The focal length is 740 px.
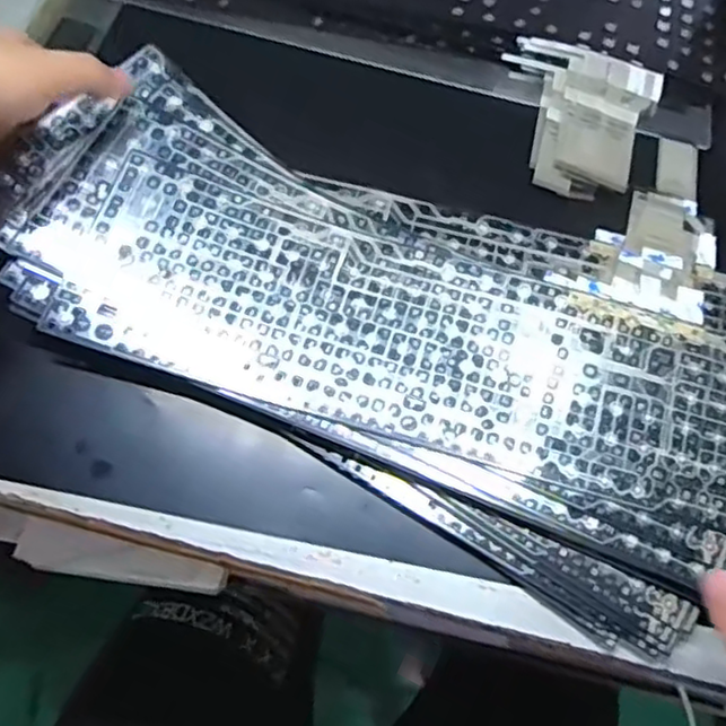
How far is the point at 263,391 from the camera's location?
0.41 m

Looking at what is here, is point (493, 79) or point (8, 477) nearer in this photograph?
point (8, 477)

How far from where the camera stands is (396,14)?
55.9 cm

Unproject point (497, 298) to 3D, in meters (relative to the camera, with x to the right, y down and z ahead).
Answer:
(0.083, -0.040, 0.440)

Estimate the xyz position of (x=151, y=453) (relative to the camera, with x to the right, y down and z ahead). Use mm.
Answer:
(-113, 48, 417)

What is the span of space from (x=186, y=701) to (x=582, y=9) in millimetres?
612

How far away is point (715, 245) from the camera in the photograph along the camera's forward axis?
0.49 meters

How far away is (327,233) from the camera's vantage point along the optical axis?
1.496 ft

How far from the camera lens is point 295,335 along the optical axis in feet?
1.41

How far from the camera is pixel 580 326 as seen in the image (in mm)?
433

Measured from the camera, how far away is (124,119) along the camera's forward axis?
1.515ft

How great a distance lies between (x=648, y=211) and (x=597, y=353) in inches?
4.89

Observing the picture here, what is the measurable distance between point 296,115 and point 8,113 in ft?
0.77

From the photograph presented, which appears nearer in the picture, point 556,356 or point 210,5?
point 556,356

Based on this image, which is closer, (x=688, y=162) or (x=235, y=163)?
(x=235, y=163)

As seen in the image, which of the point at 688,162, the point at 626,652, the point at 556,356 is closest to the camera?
the point at 626,652

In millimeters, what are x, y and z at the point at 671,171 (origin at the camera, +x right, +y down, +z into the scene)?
(230, -143, 523)

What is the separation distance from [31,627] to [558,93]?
125.2cm

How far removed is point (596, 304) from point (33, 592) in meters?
1.21

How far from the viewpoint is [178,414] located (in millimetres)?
425

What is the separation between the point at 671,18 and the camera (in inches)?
22.00

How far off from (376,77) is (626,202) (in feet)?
0.69

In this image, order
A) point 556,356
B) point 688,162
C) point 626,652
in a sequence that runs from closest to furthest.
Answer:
1. point 626,652
2. point 556,356
3. point 688,162
